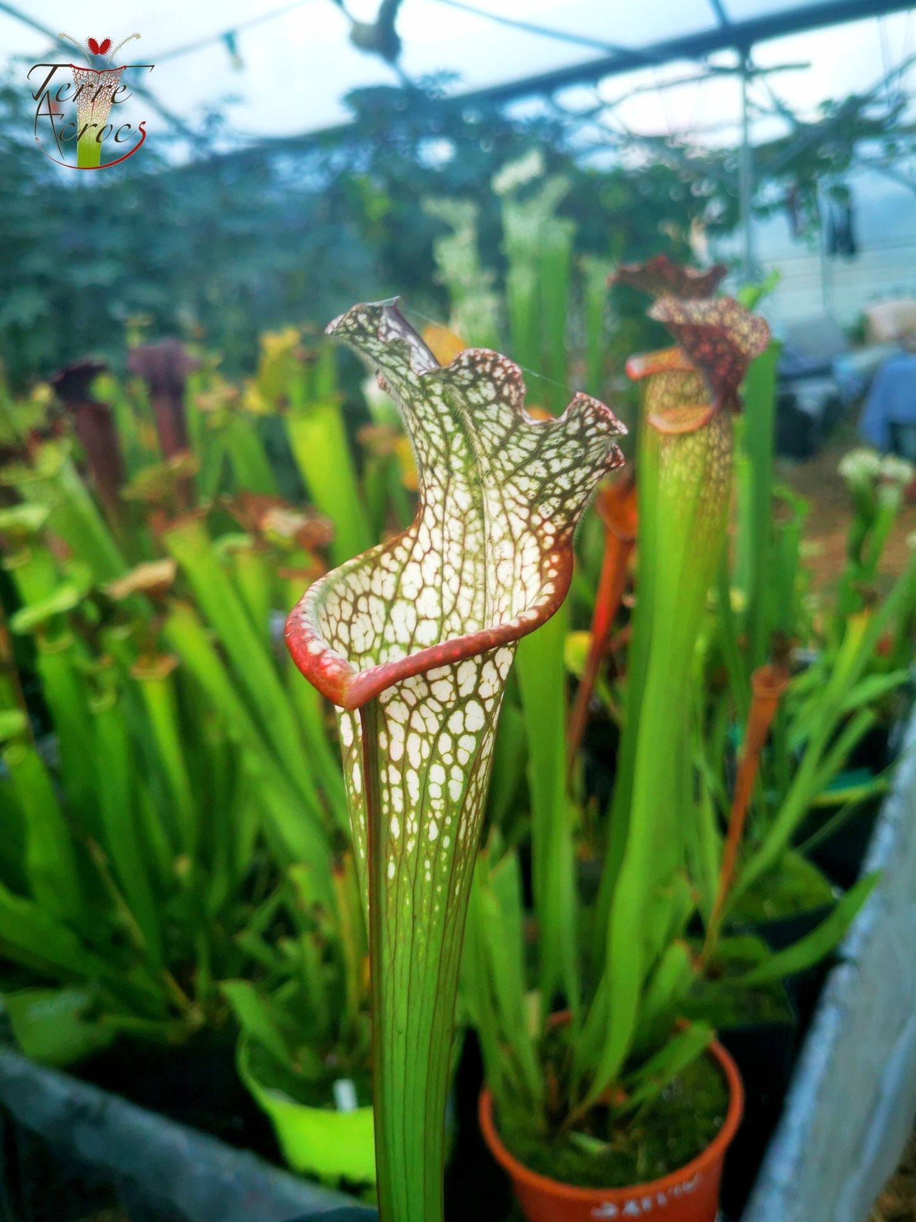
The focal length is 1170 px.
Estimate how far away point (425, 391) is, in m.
0.334
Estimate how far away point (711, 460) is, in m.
0.434
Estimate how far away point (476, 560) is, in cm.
36.0
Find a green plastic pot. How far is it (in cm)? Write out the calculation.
Pixel: (316, 1132)
Endpoints: (238, 1071), (374, 1177)
Span in pixels = √((374 − 238)² + (1177 − 1071)²) = 172 px
True span ≈ 8.2 cm
Distance = focal length × true span ÷ span in pixels = 1170 × 8.2 ÷ 172 = 55.8 cm
